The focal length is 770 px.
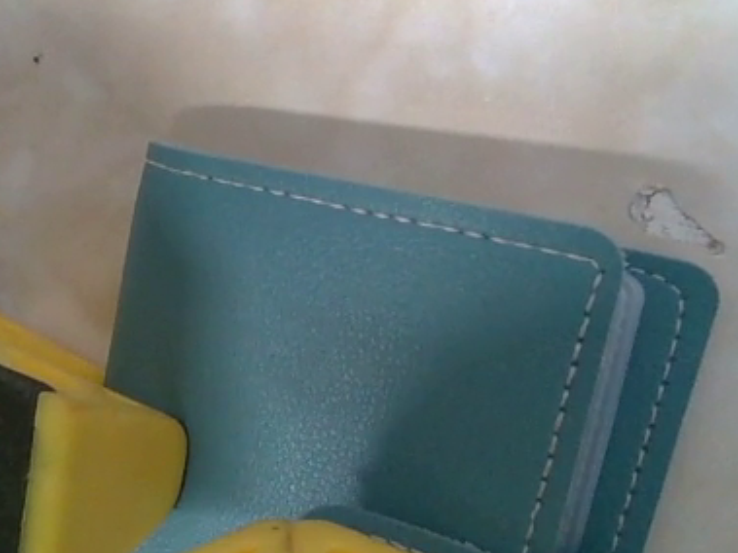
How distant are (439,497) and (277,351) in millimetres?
29

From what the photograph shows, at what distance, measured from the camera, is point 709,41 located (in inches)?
4.03

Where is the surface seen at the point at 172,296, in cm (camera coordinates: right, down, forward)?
(-3.0, 0.3, 11.3)

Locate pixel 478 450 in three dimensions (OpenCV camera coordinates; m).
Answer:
(0.014, 0.022, 0.099)

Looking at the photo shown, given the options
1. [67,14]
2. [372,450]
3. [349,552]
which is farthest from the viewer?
[67,14]

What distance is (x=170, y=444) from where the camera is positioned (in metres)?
0.108

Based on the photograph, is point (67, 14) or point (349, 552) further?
point (67, 14)

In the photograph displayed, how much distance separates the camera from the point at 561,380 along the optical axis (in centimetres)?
9.5

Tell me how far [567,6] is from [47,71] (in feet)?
0.287

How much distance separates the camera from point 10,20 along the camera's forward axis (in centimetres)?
13.2

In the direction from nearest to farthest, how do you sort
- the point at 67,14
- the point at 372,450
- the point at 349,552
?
the point at 349,552 → the point at 372,450 → the point at 67,14

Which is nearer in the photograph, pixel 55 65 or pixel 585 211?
pixel 585 211

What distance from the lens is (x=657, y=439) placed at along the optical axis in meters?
0.103

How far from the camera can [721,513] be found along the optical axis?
10.6 cm

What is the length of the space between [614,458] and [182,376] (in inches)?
2.42

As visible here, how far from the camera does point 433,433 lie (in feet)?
0.330

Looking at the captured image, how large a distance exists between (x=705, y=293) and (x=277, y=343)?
0.056 metres

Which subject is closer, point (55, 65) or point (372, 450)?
point (372, 450)

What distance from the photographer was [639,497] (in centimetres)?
10.3

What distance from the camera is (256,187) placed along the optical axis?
0.107 m

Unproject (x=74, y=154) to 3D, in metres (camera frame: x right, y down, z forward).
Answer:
(-0.052, -0.021, 0.130)

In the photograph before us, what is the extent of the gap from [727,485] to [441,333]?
4.3 cm
